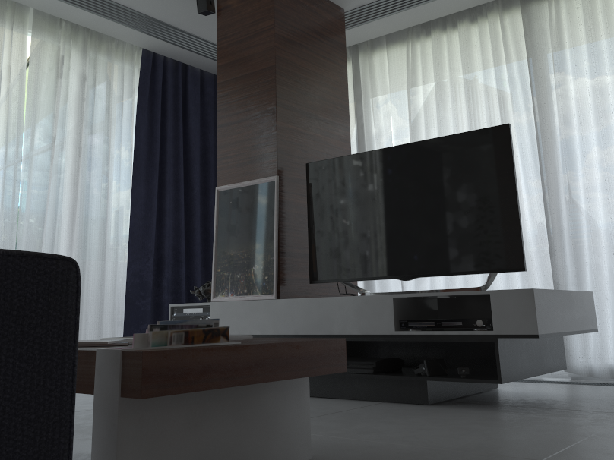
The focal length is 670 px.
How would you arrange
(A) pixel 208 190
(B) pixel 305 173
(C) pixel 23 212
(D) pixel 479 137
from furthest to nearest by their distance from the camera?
(A) pixel 208 190
(C) pixel 23 212
(B) pixel 305 173
(D) pixel 479 137

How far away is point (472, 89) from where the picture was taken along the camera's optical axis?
480 cm

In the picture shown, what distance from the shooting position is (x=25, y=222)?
14.5 feet

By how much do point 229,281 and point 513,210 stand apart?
168 centimetres

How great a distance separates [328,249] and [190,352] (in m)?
2.23

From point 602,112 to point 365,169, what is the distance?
166cm

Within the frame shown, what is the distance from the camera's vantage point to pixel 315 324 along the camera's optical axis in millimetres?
3578

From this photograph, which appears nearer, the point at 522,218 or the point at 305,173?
the point at 305,173

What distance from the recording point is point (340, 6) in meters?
4.64

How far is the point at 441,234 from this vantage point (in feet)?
11.2

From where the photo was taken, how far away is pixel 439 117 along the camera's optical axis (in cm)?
492

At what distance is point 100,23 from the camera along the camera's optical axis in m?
4.78

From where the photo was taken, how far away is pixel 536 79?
4.52m

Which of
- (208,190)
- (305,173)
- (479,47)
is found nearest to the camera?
(305,173)

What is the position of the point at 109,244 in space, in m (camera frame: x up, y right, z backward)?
(-0.10, -1.47, -4.97)

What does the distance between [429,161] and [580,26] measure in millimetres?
1803

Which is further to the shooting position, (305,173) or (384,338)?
(305,173)

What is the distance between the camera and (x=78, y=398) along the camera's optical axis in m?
3.73

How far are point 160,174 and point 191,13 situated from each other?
54.2 inches

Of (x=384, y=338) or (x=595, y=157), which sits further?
(x=595, y=157)

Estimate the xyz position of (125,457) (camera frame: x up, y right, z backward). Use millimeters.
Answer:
(-502, -404, -1548)

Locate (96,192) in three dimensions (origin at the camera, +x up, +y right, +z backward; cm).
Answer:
(27, -155, -490)

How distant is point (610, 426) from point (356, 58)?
12.0 ft
